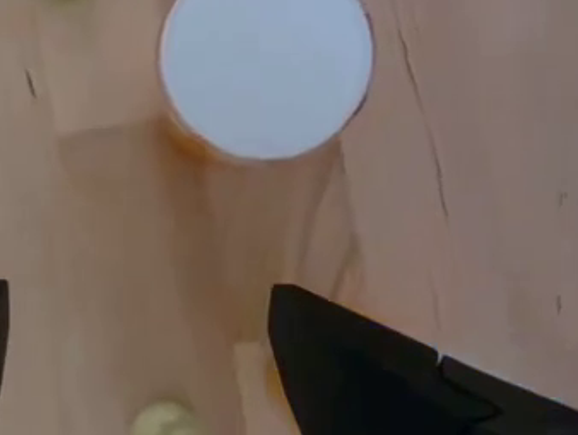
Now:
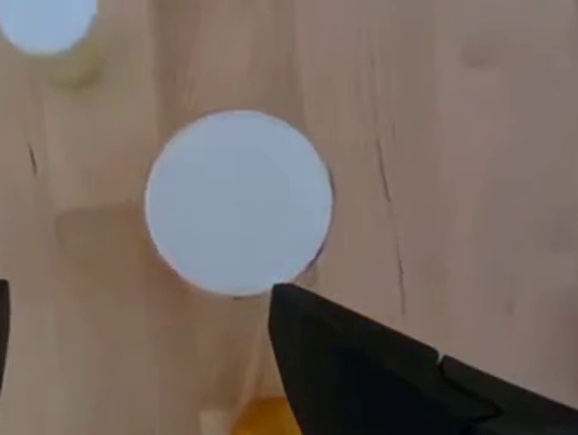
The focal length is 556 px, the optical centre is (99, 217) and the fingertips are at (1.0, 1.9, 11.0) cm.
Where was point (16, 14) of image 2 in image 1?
out of view
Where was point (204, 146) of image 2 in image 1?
out of view
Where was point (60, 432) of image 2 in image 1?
[81, 379]
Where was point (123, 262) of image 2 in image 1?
[136, 185]
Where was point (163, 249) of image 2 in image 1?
[184, 116]
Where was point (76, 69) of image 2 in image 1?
out of view
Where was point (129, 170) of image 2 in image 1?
[132, 84]
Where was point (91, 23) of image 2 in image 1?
out of view
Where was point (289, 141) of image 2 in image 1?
out of view
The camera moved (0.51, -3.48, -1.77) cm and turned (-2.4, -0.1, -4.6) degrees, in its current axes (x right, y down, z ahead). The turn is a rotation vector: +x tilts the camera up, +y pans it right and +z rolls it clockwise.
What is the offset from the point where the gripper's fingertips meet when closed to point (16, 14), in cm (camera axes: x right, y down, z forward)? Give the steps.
In image 1: out of view, so can't triangulate
Depth by eye ≈ 14.3 cm
Right of the camera = (x - centre x) × depth / focal length = (16 - 99) × 14.3 / 556 = -2.1 cm
Down from the camera = (y - centre y) × depth / focal length = (14 - 217) × 14.3 / 556 = -5.2 cm
Offset = (right, down, depth) - fingertips = (-2.1, -5.2, 14.3) - (1.0, 1.9, 11.0) = (-3.1, -7.1, 3.3) cm
Between the fingers? no
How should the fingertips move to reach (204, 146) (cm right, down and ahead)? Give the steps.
In image 1: out of view, so can't triangulate
Depth by eye ≈ 14.1 cm
Right of the camera = (x - centre x) × depth / focal length = (204 - 99) × 14.1 / 556 = 2.7 cm
Down from the camera = (y - centre y) × depth / focal length = (146 - 217) × 14.1 / 556 = -1.8 cm
Offset = (right, down, depth) - fingertips = (2.7, -1.8, 14.1) - (1.0, 1.9, 11.0) = (1.7, -3.7, 3.1) cm
Between the fingers? no
